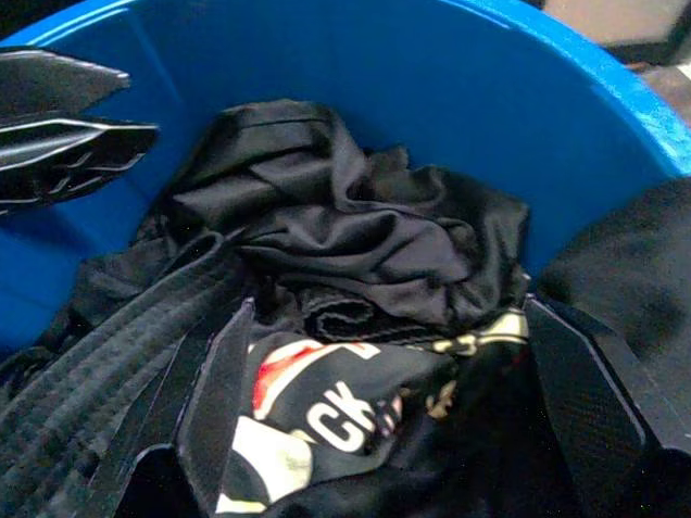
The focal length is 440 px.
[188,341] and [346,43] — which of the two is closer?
[188,341]

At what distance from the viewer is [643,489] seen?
0.070 meters

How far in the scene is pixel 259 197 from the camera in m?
0.232

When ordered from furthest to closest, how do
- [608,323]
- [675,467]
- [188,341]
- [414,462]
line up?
[414,462], [608,323], [188,341], [675,467]

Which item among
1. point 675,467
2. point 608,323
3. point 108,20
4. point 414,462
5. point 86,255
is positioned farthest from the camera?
point 86,255

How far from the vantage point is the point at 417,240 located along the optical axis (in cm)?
21.0

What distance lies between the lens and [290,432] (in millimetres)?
169

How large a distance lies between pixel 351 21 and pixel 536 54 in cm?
8.8

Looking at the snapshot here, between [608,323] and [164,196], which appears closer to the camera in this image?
[608,323]

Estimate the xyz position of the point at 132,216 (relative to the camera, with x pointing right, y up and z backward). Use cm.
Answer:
(-12.4, 2.5, -25.4)

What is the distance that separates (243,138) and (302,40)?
0.058 metres

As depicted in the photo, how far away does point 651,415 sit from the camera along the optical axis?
69 mm

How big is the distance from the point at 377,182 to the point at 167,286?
121 millimetres

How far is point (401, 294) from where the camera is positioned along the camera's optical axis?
206 millimetres

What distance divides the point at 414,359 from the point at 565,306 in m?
0.101

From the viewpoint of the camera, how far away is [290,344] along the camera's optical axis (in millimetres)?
198

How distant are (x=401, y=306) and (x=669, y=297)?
109mm

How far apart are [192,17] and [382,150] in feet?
0.392

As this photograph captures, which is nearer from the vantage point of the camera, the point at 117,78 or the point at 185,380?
the point at 185,380

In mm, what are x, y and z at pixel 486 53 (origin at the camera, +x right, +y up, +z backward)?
(62, 90, -191)

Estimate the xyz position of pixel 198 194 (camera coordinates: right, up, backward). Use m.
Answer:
(-0.079, 0.034, -0.236)

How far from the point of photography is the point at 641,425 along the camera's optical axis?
6.9 centimetres

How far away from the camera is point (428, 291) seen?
207 millimetres
